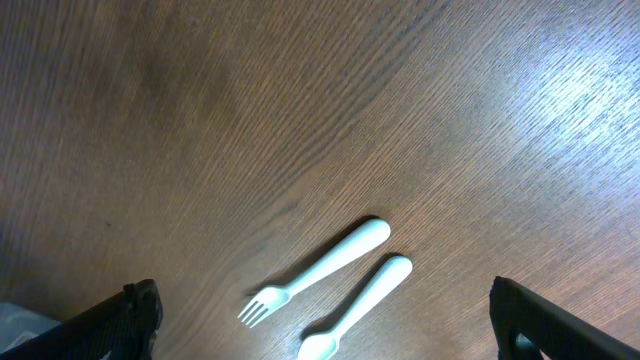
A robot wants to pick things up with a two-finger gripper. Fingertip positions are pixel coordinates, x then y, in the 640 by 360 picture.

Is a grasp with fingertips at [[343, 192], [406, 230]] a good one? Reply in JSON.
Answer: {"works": false, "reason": "slips"}

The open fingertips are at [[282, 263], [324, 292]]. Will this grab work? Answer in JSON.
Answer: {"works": true}

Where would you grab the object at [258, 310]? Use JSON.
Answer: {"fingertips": [[292, 263], [319, 286]]}

